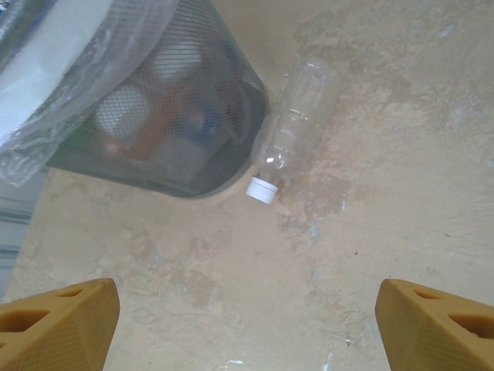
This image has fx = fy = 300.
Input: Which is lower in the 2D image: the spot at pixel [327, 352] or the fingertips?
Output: In the 2D image, the spot at pixel [327, 352] appears lower than the fingertips.
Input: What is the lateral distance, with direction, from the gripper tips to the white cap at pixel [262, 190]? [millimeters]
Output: 15 mm to the right or so.
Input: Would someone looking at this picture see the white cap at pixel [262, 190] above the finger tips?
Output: Yes.
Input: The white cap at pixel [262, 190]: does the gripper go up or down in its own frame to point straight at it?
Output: It's down in the gripper's frame.
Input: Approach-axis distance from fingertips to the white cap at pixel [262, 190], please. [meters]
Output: 0.219 m ahead.
